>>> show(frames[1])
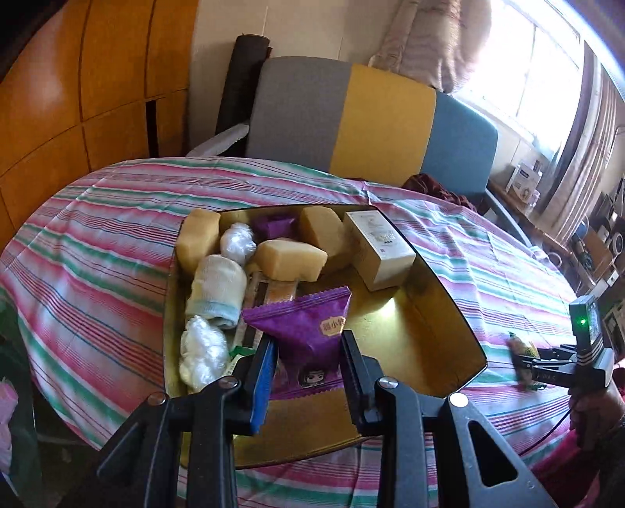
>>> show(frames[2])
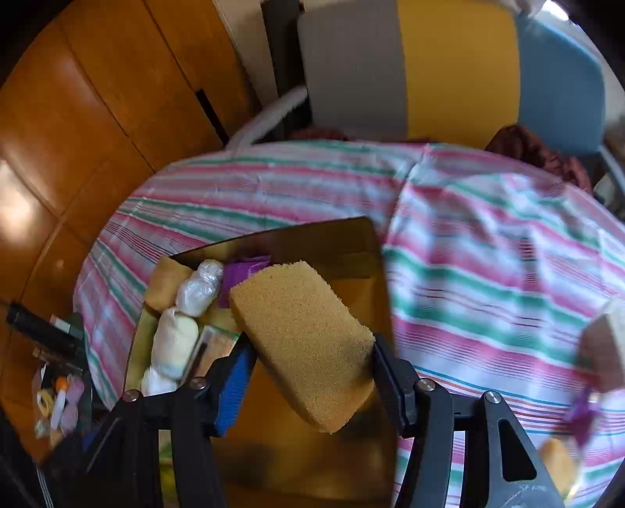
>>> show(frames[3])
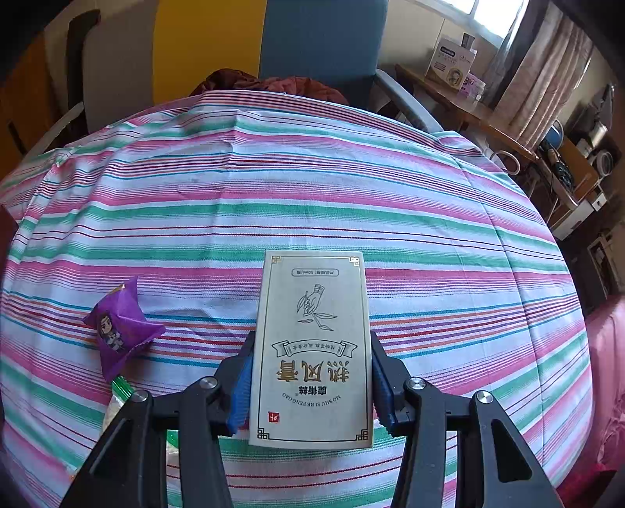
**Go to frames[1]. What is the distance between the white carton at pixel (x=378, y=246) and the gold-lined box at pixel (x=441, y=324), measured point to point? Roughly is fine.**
Straight line: 12 cm.

